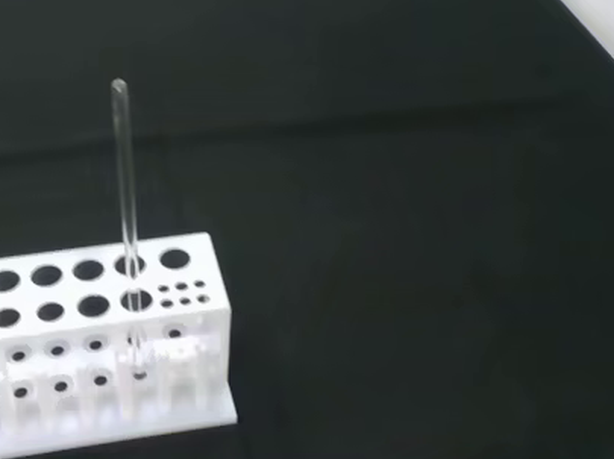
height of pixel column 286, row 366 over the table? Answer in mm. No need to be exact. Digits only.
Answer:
0
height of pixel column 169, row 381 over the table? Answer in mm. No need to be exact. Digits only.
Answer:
36
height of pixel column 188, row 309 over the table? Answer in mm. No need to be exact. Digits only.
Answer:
86
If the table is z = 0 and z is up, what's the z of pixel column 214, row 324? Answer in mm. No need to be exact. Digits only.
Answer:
70
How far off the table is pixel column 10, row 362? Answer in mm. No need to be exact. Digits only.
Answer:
53
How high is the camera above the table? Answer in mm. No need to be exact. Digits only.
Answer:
552
